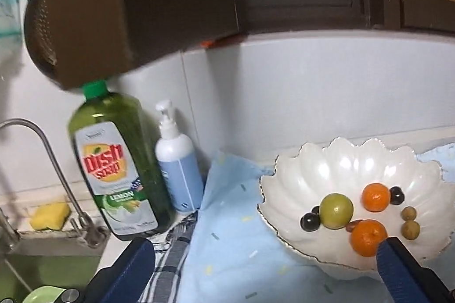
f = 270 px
Depth-wise, which is further back, the green fruit seen at (335, 207) or the white scalloped bowl?
a. the white scalloped bowl
b. the green fruit
Answer: a
What width must the gripper clear to close on the green fruit seen at (335, 207)?
a. 4 inches
b. 2 inches
Answer: b
